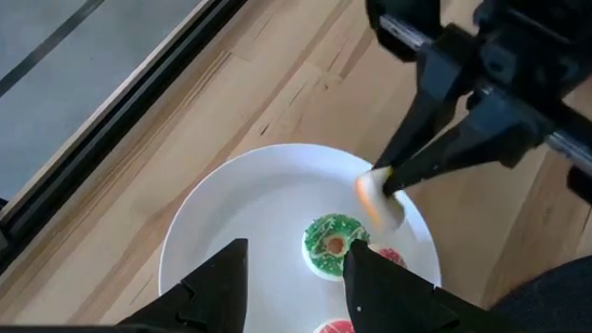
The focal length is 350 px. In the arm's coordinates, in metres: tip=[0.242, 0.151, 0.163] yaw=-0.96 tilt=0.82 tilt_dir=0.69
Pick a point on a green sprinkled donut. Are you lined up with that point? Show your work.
Green sprinkled donut: pixel (332, 243)
Going straight down, the gripper lands at: (305, 324)
Offset right in the image ≈ 0.024 m
Offset up in the image ≈ 0.057 m
Image right, in the arm's axes = (cos(yaw), sin(yaw)) = (cos(-0.96), sin(-0.96)) = (0.574, -0.819)
Image up, in the arm's axes = (-sin(yaw), cos(yaw)) = (0.819, 0.574)
Move = offset right × image right + offset up × image up = 0.024 × (0.574, -0.819) + 0.057 × (0.819, 0.574) = (0.060, 0.013) m
Target = tip + move = (0.242, 0.151) + (0.060, 0.013) = (0.302, 0.164) m
Length of the move = √(0.060² + 0.013²) = 0.061 m
Lined up (within 0.02 m)? 0.061 ≥ 0.02, so no
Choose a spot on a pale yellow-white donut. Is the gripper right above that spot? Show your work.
Pale yellow-white donut: pixel (378, 202)
Going straight down, the gripper lands at: (305, 324)
Offset right in the image ≈ 0.046 m
Offset up in the image ≈ 0.059 m
Image right, in the arm's axes = (cos(yaw), sin(yaw)) = (cos(-0.96), sin(-0.96)) = (0.574, -0.819)
Image up, in the arm's axes = (-sin(yaw), cos(yaw)) = (0.819, 0.574)
Move = offset right × image right + offset up × image up = 0.046 × (0.574, -0.819) + 0.059 × (0.819, 0.574) = (0.075, -0.004) m
Target = tip + move = (0.242, 0.151) + (0.075, -0.004) = (0.317, 0.147) m
Length of the move = √(0.075² + (-0.004)²) = 0.075 m
Lined up (within 0.02 m)? 0.075 ≥ 0.02, so no
